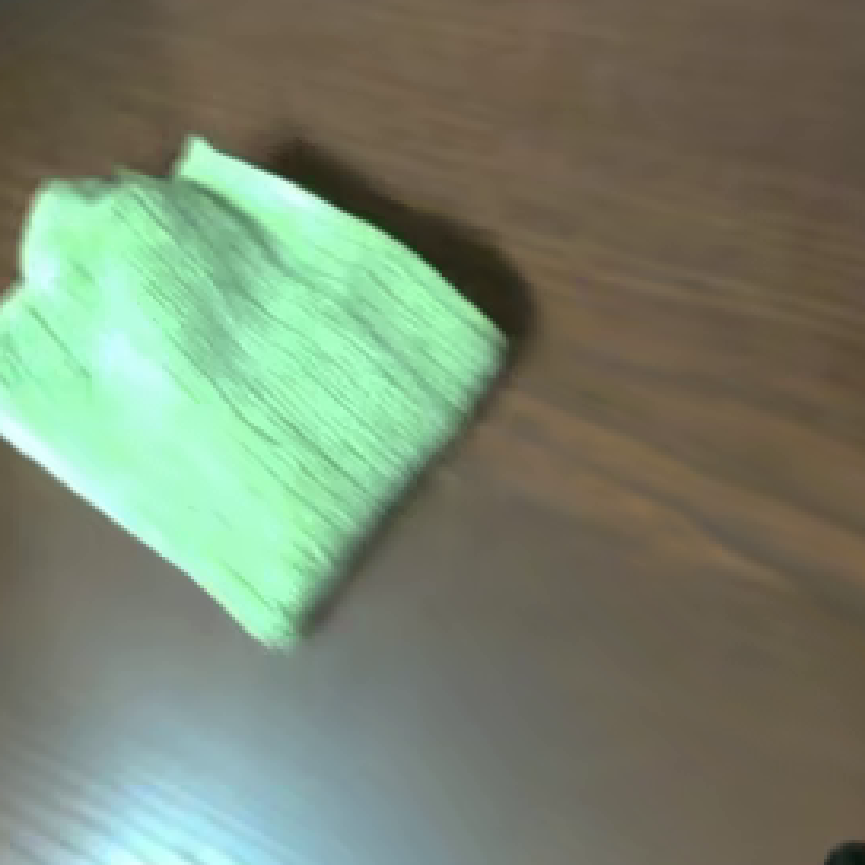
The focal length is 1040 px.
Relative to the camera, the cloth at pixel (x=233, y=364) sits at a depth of 322 mm.
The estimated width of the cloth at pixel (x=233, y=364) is 154 mm.
